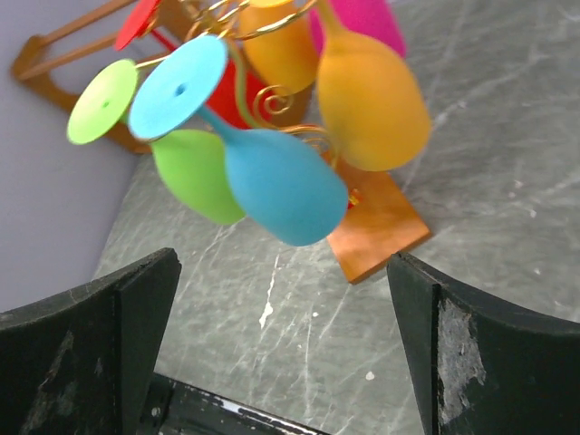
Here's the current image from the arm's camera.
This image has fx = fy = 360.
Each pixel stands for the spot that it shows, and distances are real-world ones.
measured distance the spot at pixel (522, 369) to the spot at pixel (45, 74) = 92 cm.
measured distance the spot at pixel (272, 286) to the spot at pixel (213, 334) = 13 cm.
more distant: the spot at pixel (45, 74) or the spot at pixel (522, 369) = The spot at pixel (45, 74).
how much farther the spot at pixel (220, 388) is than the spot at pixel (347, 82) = 26 cm.
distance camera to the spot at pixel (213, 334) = 56 cm.
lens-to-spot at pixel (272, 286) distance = 54 cm.
